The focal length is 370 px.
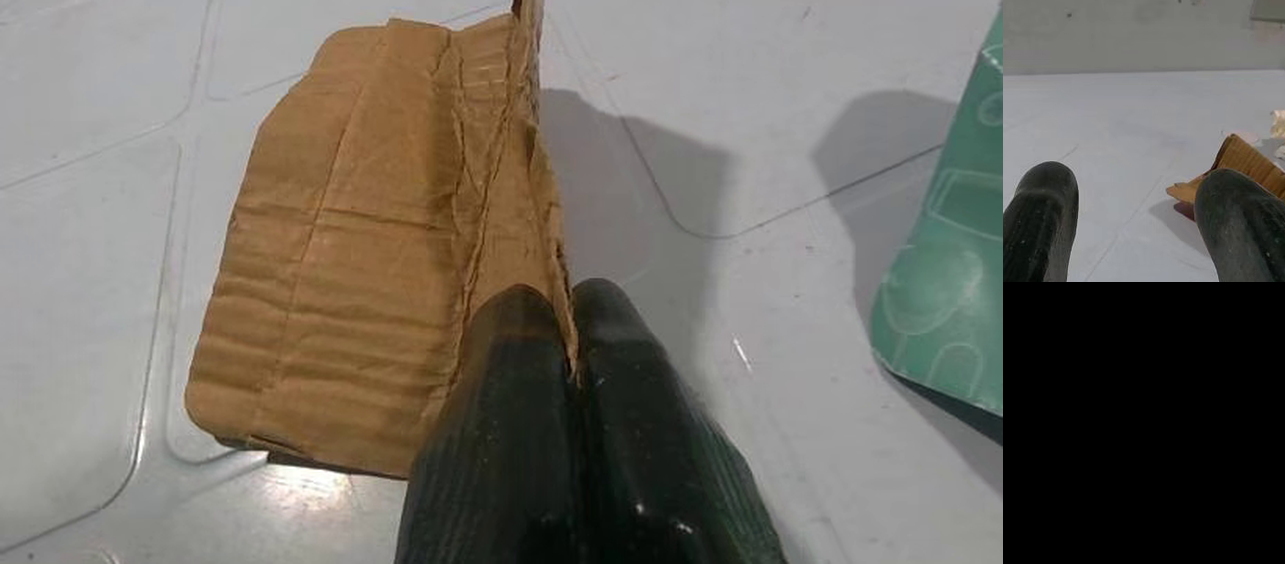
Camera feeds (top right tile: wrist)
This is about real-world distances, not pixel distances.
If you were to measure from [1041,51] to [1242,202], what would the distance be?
81.2 cm

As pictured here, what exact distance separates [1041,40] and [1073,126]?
1.333ft

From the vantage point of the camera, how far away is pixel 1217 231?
0.092 meters

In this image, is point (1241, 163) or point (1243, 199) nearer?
point (1243, 199)

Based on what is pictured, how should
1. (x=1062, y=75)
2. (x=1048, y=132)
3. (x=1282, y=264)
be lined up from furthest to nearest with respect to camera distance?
(x=1062, y=75) > (x=1048, y=132) > (x=1282, y=264)

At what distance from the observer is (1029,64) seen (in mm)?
821

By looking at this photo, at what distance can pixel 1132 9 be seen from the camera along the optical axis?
0.860 m

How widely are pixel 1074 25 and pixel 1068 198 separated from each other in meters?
0.809

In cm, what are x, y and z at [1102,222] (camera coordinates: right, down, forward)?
(-3.4, 6.6, 29.8)

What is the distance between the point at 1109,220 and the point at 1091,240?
3.0cm

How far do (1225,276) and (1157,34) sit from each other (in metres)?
0.839

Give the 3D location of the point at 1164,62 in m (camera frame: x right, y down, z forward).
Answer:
(0.048, -0.186, 0.895)

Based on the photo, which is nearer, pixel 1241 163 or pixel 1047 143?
pixel 1241 163

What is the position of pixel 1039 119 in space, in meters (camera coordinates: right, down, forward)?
(-0.145, -0.030, 0.510)

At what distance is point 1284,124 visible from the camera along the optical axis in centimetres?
45.5

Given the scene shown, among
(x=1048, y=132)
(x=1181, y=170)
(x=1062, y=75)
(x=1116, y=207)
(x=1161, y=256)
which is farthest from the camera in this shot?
(x=1062, y=75)

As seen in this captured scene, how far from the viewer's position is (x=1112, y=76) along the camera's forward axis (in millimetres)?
853

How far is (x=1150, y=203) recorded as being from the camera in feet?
1.081

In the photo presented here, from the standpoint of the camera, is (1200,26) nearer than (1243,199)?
No

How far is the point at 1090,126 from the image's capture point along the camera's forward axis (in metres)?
0.501

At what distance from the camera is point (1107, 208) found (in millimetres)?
317

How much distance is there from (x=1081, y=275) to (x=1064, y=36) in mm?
691

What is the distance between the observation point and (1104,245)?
0.272 metres
